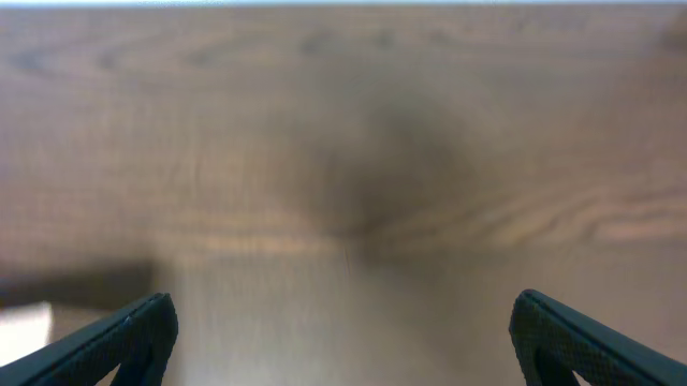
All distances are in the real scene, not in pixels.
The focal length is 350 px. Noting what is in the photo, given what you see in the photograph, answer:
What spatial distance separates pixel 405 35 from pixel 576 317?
438mm

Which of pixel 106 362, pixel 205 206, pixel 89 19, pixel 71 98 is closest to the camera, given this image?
pixel 106 362

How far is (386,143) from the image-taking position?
378mm

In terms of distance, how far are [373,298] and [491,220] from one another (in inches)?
5.62

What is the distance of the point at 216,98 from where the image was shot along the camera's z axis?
0.39 m

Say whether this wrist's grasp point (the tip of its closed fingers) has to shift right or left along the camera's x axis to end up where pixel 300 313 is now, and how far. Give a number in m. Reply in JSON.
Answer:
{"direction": "left", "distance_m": 0.035}

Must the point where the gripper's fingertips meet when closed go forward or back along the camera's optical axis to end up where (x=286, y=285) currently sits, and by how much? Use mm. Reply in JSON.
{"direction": "forward", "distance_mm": 217}

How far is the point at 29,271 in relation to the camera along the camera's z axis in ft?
1.00

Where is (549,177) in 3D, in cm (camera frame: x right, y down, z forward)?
(22.3, -1.5, 37.0)

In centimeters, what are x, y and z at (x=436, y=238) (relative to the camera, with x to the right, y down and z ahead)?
(9.3, 4.5, 33.6)

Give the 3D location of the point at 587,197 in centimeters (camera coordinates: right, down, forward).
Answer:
(25.9, 0.7, 36.1)

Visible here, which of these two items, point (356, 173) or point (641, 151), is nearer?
point (356, 173)

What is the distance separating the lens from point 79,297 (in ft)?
0.98

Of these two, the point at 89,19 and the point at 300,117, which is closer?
the point at 300,117

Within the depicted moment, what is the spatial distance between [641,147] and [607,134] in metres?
0.04

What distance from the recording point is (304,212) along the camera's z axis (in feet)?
1.12

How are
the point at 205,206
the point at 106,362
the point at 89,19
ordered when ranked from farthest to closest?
the point at 89,19 → the point at 205,206 → the point at 106,362

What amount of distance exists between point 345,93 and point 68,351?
374 millimetres

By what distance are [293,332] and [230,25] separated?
0.38 metres

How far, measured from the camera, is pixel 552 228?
0.34 metres

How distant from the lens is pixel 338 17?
0.45 meters

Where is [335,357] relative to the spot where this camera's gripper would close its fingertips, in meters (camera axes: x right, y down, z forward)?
(-0.004, 0.104, 0.194)

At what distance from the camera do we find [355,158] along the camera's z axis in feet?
1.21

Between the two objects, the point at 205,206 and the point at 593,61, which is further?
the point at 593,61

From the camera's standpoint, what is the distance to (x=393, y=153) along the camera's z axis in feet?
1.22

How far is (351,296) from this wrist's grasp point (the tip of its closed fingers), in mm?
223

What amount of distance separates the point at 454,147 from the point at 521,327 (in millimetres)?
310
